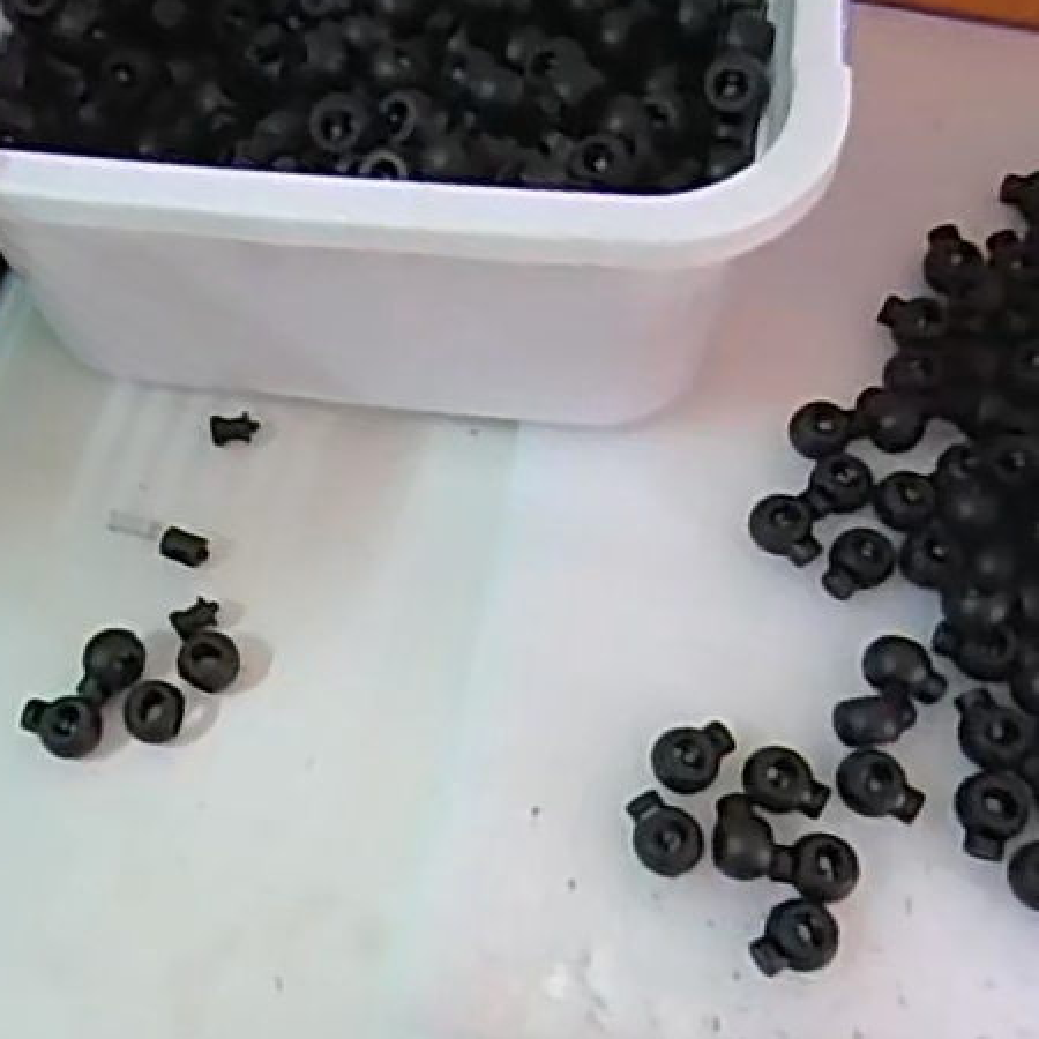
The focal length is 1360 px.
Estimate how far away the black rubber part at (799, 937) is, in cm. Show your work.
Endpoints: (750, 944), (839, 944)
True size ~ 2.3 cm
Apparent size = 839 - 750 = 89 px
Depth = focal length * true size / apparent size = 1360 * 2.3 / 89 = 35.1 cm
